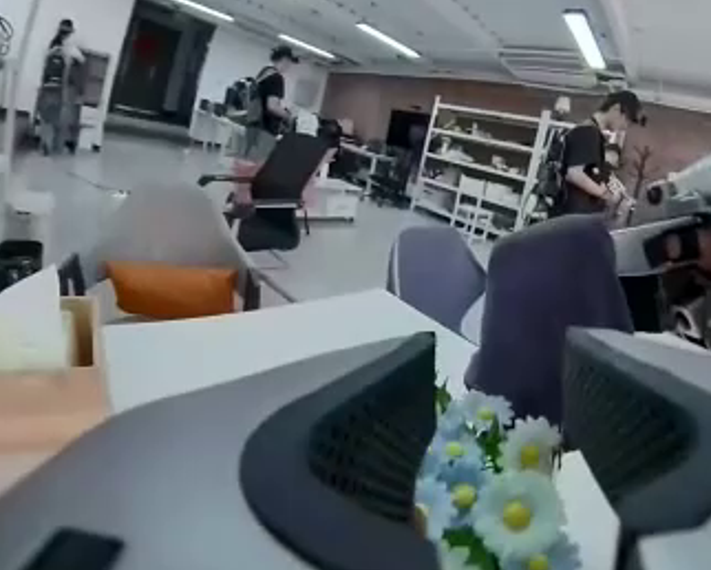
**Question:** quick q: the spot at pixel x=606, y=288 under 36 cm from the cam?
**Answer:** Yes

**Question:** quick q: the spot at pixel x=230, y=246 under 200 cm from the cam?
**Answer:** Yes

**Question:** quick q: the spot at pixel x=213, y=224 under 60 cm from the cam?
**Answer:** No

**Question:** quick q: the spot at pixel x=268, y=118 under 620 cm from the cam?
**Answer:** Yes

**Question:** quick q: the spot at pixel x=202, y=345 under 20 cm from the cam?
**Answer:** No

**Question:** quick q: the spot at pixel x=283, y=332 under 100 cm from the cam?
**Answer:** Yes

